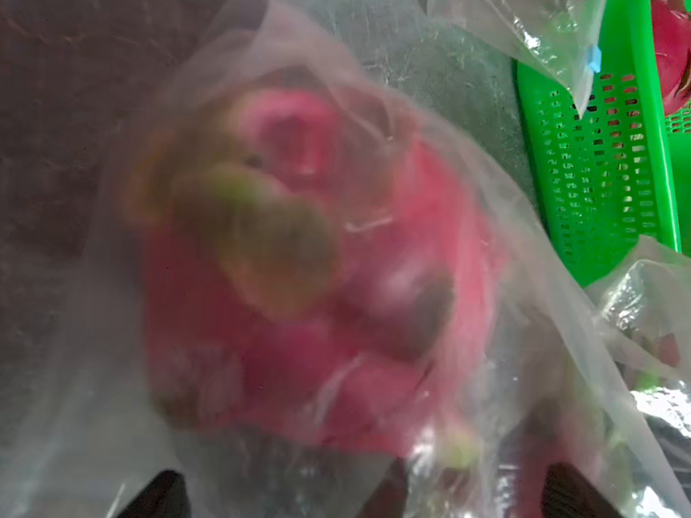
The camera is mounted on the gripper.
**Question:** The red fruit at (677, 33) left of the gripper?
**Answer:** No.

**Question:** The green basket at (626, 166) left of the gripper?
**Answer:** No.

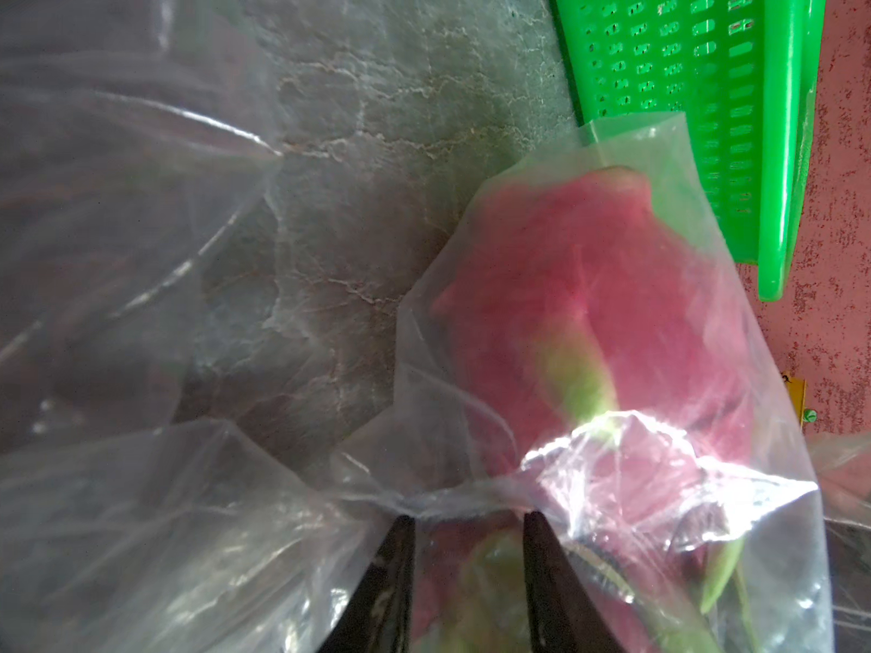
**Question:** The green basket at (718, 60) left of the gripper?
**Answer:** No.

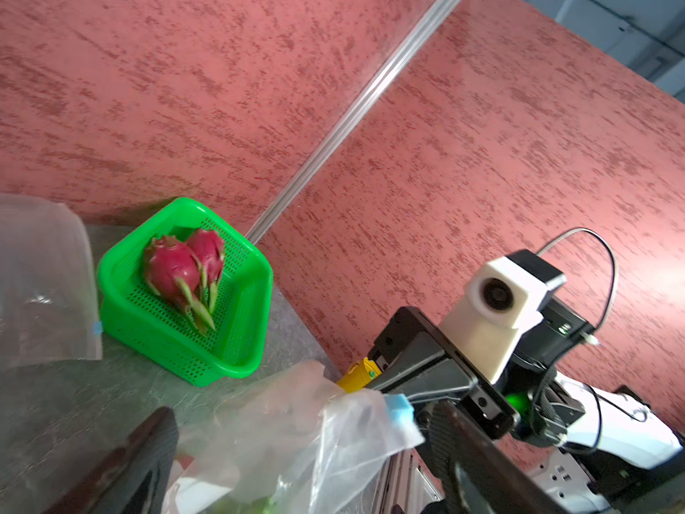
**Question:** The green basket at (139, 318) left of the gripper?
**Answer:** Yes.

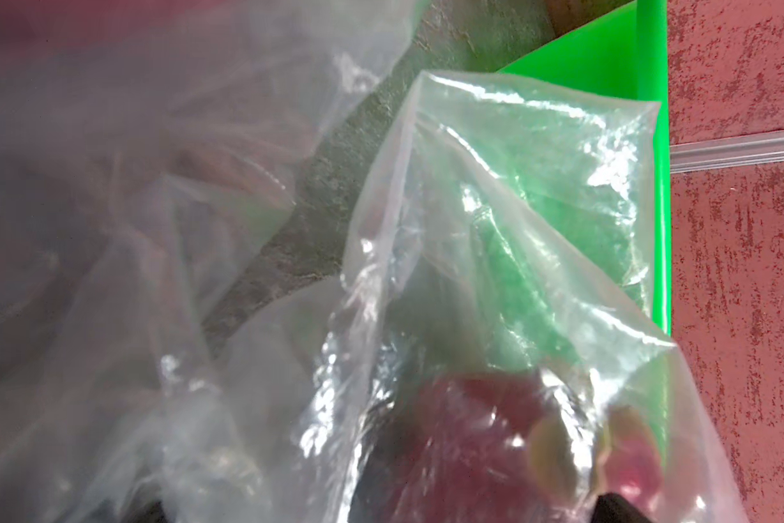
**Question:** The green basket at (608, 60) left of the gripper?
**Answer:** No.

